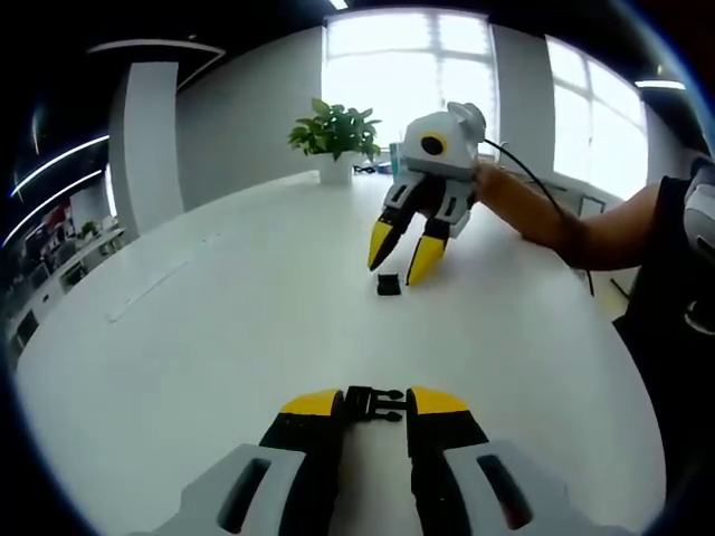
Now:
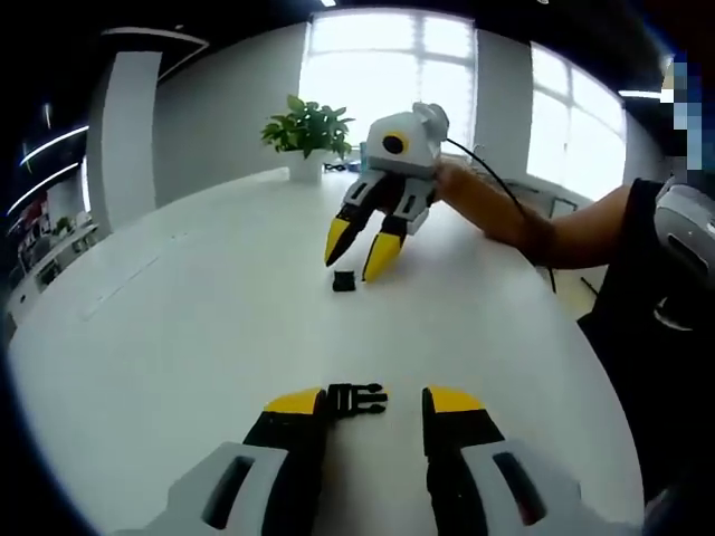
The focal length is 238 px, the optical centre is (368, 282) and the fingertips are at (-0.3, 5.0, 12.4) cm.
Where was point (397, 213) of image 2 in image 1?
[439, 216]
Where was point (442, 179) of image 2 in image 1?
[481, 180]
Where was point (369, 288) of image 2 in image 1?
[413, 292]
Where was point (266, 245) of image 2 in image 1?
[301, 248]
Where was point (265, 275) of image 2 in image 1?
[301, 279]
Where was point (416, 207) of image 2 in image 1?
[457, 209]
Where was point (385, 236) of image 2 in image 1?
[429, 239]
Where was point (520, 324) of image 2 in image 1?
[558, 327]
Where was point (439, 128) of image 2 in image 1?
[477, 129]
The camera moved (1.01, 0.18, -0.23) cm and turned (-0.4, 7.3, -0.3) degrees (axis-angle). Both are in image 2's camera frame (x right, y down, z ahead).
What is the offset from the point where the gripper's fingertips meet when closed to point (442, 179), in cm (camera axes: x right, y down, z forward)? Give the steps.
Match in image 1: (481, 180)
Lens distortion: too large to triangulate
Depth by eye: about 27.1 cm
Right of the camera: about 9.4 cm
Down from the camera: about -13.1 cm
From the fingertips = (right, down, depth) - fingertips = (9.4, -13.1, 27.1) - (-0.3, 5.0, 12.4) = (9.7, -18.1, 14.7) cm
Would closing now pinch that exact spot? no
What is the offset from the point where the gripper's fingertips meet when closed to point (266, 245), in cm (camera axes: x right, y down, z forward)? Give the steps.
Match in image 1: (301, 248)
Lens distortion: small
Without the rotation = (301, 248) rotated by (0.4, -7.3, 0.3) degrees = (267, 244)
Parallax in x = 267 - 266 = 1 px, too small to triangulate
Depth by eye: about 30.6 cm
Right of the camera: about -14.3 cm
Down from the camera: about -5.2 cm
From the fingertips = (right, down, depth) - fingertips = (-14.3, -5.2, 30.6) - (-0.3, 5.0, 12.4) = (-14.0, -10.2, 18.2) cm
Would closing now pinch that exact spot? no
